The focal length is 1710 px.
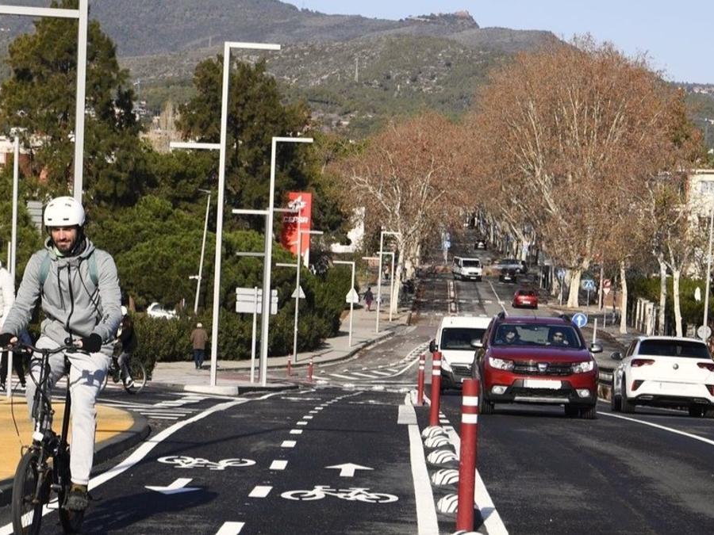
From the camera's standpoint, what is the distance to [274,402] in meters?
29.8

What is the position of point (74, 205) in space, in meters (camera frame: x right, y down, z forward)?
(-1.82, -0.40, 10.95)

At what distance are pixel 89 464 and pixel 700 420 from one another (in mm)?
20220

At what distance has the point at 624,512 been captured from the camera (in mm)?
13341

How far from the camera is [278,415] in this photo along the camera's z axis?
79.4ft

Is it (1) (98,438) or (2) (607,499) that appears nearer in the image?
(2) (607,499)

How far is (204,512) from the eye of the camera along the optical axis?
12.5 meters

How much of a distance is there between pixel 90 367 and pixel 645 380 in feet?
70.7

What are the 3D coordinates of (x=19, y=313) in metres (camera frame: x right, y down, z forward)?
(-2.20, 0.30, 11.07)

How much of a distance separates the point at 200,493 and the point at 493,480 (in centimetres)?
307

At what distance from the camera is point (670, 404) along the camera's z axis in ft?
104

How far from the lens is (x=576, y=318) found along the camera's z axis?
7970cm

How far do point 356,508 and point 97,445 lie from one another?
13.5 feet

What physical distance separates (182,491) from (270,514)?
5.08ft

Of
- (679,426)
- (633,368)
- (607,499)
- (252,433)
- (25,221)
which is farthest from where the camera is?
(25,221)

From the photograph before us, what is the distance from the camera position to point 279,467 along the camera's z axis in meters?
16.0

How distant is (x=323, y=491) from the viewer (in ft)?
46.2

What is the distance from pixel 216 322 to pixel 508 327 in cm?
1166

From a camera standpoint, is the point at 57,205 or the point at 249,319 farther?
the point at 249,319

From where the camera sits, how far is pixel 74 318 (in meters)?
11.1

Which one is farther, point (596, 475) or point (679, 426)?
point (679, 426)

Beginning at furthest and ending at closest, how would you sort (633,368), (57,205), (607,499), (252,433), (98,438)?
(633,368), (252,433), (98,438), (607,499), (57,205)

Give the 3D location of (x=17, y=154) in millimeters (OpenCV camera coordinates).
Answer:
(-10325, -3422, 51586)
